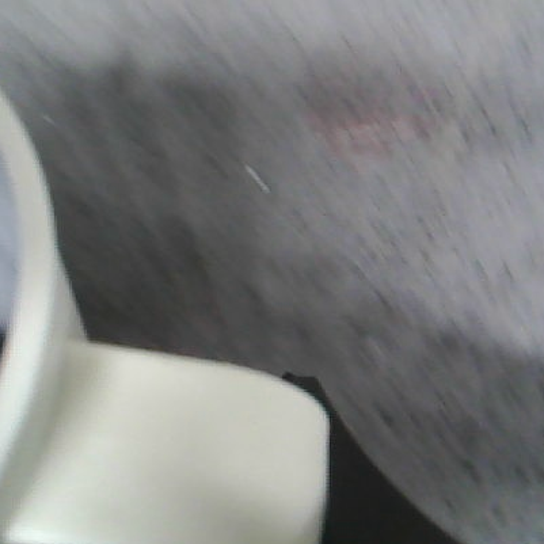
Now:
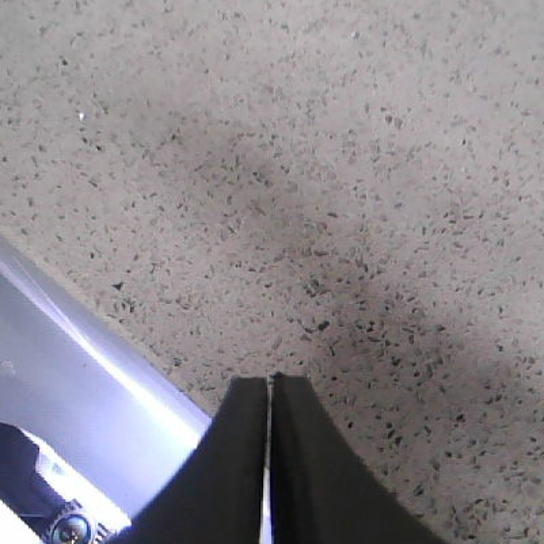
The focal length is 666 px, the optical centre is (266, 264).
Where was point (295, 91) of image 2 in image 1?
out of view
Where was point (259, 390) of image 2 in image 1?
on the gripper
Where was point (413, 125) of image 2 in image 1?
out of view
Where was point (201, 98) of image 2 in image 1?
out of view
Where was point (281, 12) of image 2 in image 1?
out of view
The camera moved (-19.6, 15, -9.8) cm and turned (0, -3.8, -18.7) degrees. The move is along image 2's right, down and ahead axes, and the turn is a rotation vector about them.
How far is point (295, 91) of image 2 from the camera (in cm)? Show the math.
Match in image 1: out of view, so can't triangulate
Depth by eye ~ 24.5 cm
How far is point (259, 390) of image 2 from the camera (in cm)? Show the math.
Match in image 1: it moves with the camera, so can't triangulate
Depth by eye ~ 10.6 cm
